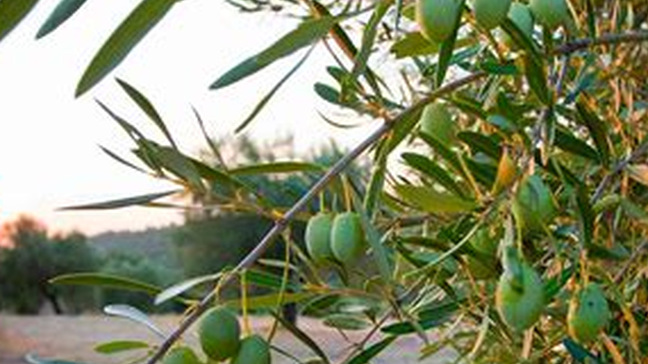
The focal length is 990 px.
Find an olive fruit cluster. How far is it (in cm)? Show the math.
Pixel: (492, 7)
Opposite edges: (414, 12), (567, 3)
Size in the image = sqrt((567 - 414)^2 + (12 - 3)^2) = 153 px
Real size ≈ 5.0 cm
Depth = focal length * real size / size in the image = 990 * 5.0 / 153 = 32.4 cm
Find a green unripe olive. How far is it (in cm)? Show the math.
Pixel: (519, 294)
Opposite edges: (517, 258), (521, 331)
Size in the image = sqrt((521 - 517)^2 + (331 - 258)^2) = 73 px
Real size ≈ 2.3 cm
Depth = focal length * real size / size in the image = 990 * 2.3 / 73 = 31.2 cm
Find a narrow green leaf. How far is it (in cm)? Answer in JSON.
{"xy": [1, 17], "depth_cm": 30.8}
